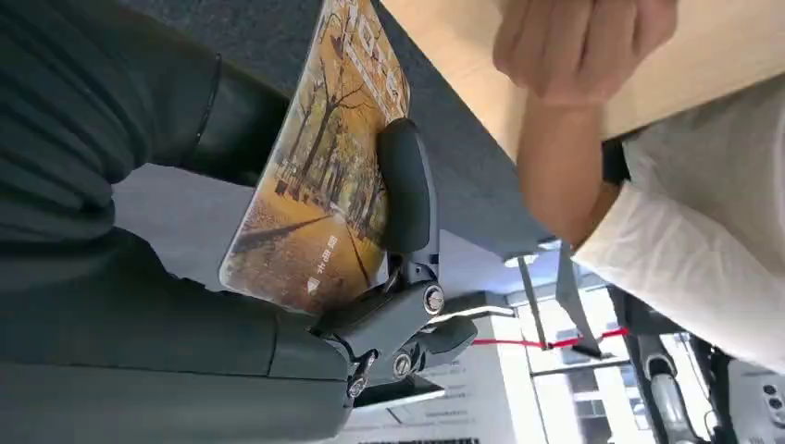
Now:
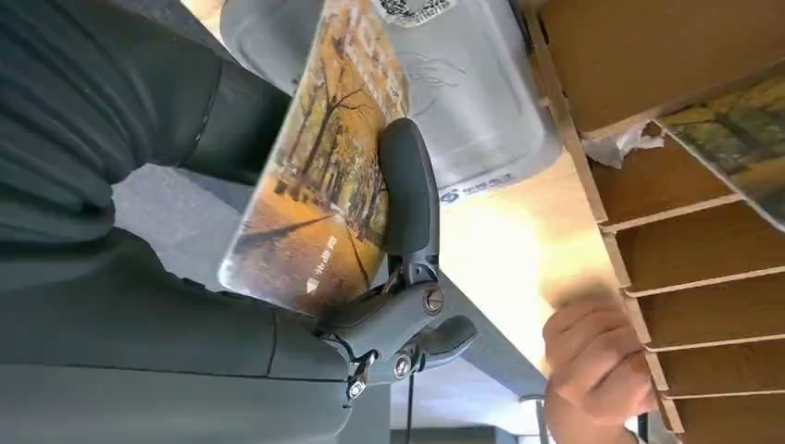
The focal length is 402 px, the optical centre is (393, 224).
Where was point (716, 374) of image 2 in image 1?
out of view
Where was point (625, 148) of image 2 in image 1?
out of view
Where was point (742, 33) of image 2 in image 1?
out of view
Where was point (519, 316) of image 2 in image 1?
[459, 43]
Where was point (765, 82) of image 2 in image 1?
out of view
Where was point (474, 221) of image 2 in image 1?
out of view
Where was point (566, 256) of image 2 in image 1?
out of view
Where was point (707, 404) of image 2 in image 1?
out of view
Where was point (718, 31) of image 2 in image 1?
out of view
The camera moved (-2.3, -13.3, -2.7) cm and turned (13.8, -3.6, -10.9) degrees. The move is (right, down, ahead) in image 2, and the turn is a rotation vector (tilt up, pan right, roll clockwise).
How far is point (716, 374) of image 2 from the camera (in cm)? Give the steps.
In image 1: out of view, so can't triangulate
Depth by eye ≈ 13.8 cm
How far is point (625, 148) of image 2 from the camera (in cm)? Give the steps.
In image 1: out of view, so can't triangulate
Depth by eye ≈ 11.8 cm
